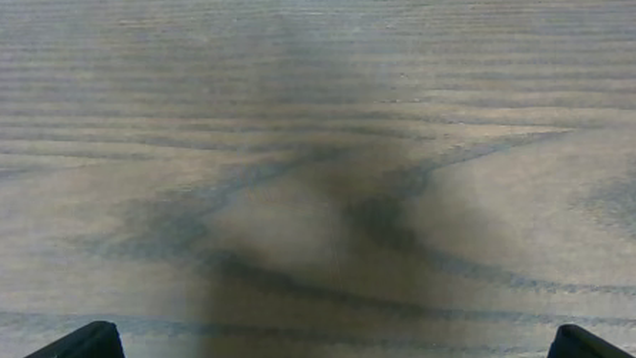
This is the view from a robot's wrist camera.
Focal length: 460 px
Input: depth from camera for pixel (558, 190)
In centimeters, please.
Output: I'd estimate 20.5 centimeters.
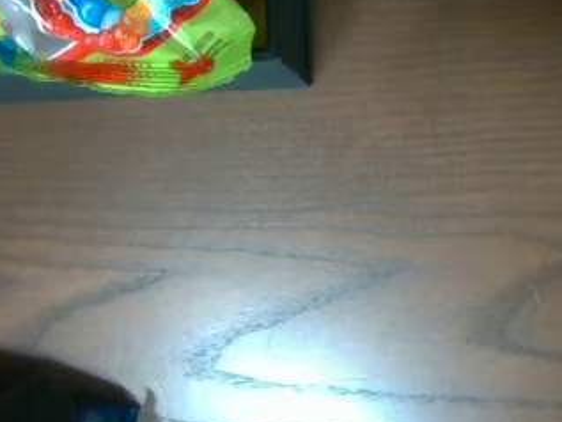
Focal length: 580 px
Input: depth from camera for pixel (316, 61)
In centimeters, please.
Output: I'd estimate 26.5 centimeters.
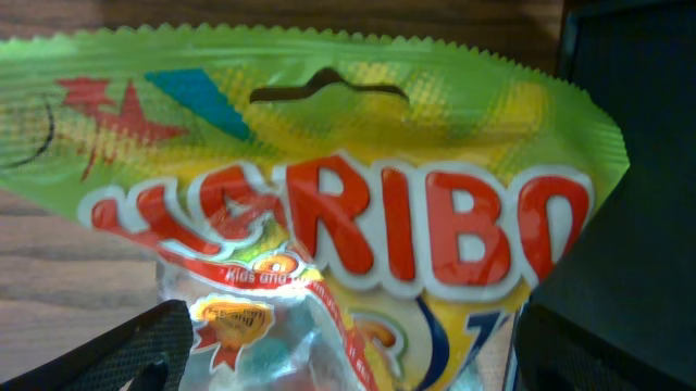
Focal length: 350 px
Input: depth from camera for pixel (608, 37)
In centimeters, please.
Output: I'd estimate 9.3 centimeters.
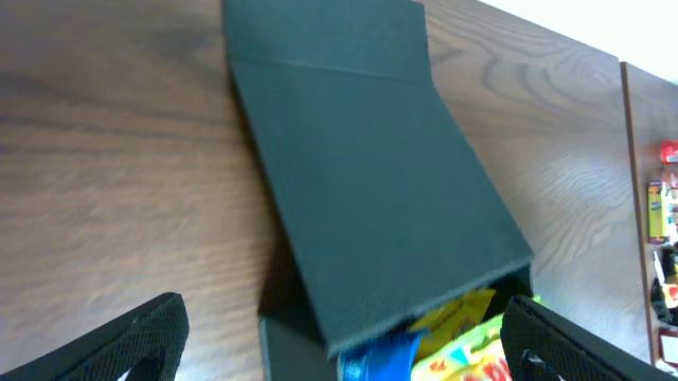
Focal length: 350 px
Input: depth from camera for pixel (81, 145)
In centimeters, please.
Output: I'd estimate 16.7 centimeters.
